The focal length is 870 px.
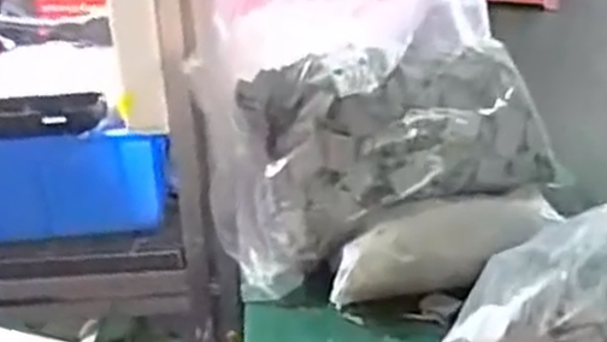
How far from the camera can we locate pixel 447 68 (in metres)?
0.623

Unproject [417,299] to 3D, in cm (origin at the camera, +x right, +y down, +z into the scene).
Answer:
(7.6, 8.5, 56.9)

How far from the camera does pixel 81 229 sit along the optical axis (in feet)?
2.287

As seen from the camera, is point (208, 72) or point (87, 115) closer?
point (208, 72)

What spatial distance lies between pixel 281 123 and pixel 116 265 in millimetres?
182

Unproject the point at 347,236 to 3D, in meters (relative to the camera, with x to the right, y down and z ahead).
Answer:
(0.030, 0.044, 0.583)

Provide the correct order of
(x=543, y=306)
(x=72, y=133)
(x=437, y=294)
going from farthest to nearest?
1. (x=72, y=133)
2. (x=437, y=294)
3. (x=543, y=306)

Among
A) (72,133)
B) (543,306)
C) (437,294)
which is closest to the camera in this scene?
(543,306)

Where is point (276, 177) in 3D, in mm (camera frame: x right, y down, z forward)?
(-18, 5, 599)

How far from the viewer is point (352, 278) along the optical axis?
0.568 metres

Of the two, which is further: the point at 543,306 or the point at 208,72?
the point at 208,72

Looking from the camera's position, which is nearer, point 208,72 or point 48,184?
point 208,72

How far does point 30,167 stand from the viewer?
0.666 meters

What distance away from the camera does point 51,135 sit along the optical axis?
2.143ft

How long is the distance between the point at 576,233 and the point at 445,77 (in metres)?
0.170

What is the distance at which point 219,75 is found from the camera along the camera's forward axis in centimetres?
60.5

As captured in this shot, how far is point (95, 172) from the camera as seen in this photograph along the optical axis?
673mm

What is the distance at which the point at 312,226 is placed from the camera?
23.30 inches

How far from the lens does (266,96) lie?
0.616 metres

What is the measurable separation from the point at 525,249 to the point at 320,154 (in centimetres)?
15.8

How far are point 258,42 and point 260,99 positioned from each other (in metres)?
0.051

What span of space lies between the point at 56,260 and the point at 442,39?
0.344m

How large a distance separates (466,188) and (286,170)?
131mm
